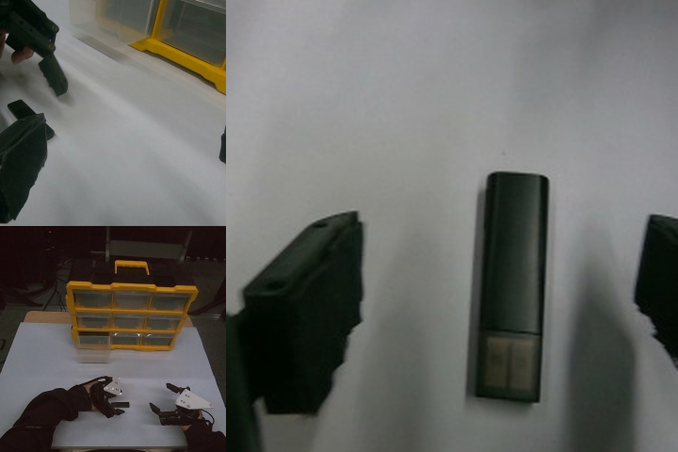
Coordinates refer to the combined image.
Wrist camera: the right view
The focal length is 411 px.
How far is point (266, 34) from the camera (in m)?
0.15
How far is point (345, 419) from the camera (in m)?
0.10
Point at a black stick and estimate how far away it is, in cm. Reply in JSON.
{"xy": [513, 283], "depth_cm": 10.6}
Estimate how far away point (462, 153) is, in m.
0.13
